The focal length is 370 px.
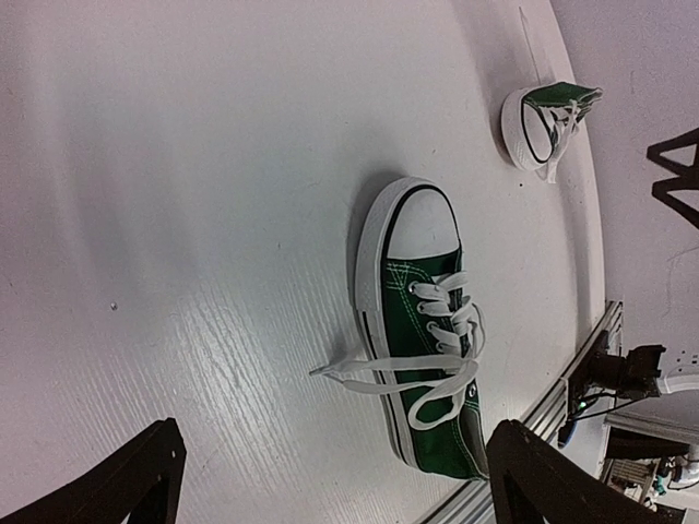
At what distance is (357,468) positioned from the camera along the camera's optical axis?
27.7 centimetres

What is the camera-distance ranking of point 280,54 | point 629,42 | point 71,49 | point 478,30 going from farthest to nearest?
point 629,42
point 478,30
point 280,54
point 71,49

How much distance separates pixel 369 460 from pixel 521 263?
284mm

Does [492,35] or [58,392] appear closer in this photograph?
[58,392]

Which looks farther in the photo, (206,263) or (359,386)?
(359,386)

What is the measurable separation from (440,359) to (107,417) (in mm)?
219

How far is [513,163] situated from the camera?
0.400 meters

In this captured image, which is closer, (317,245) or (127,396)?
(127,396)

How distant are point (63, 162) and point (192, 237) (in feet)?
0.292

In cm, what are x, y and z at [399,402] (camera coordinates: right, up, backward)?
(4.6, -11.5, -27.3)

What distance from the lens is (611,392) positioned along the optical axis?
52.0 centimetres

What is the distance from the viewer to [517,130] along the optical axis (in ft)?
1.186

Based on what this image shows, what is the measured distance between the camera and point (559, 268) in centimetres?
48.2

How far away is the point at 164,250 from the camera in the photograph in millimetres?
196

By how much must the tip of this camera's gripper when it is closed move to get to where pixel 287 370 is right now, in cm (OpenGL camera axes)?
(-3.6, -2.6, -14.8)

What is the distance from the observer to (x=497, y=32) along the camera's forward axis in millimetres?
396

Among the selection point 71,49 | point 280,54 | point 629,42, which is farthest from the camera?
point 629,42

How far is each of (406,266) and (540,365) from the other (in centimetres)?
34.6

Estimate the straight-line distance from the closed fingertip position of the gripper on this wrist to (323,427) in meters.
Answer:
0.182

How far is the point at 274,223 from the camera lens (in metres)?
0.235

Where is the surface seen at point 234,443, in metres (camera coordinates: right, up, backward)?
(-0.070, -0.125, -0.219)

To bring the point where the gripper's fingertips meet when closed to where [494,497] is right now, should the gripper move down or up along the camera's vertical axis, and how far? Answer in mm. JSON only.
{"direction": "down", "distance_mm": 20}

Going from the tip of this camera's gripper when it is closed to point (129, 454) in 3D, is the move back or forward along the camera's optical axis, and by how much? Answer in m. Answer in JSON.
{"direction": "back", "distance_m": 0.025}

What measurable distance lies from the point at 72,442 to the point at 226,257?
0.152 m

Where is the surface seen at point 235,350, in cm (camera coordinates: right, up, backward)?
(-6.5, -6.0, -22.1)

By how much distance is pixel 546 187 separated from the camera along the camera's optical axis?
454 mm

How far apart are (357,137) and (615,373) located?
1.940 ft
